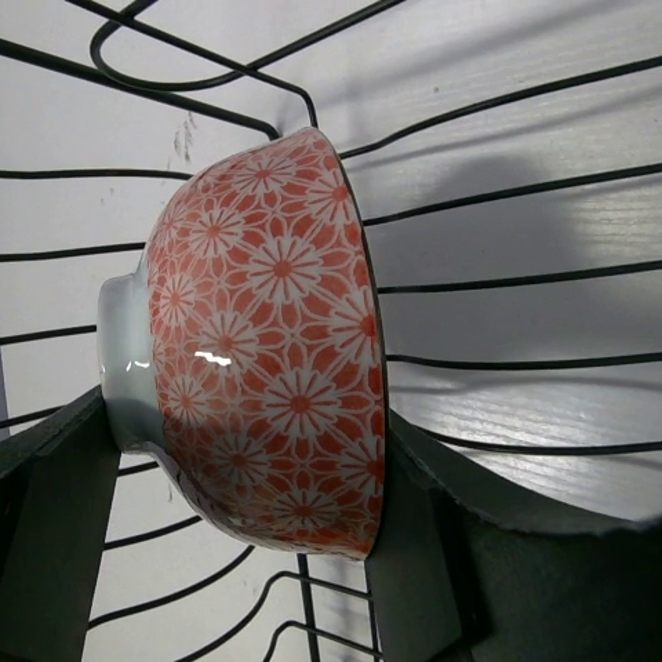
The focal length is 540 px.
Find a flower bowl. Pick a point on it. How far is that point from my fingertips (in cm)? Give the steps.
Where the fingertips would meet: at (240, 398), depth ≈ 14.9 cm
Flower bowl: at (240, 338), depth ≈ 10.3 cm
Ahead = object depth - fingertip depth = 10.3 - 14.9 = -4.6 cm
Right of the fingertips ≈ 0.2 cm
Down from the fingertips ≈ -1.7 cm
Total distance = √(ahead² + right² + down²) = √((-4.6)² + 0.2² + (-1.7)²) = 4.9 cm
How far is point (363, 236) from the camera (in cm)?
10.2
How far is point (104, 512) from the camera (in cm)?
12.6
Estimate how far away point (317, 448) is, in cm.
10.2
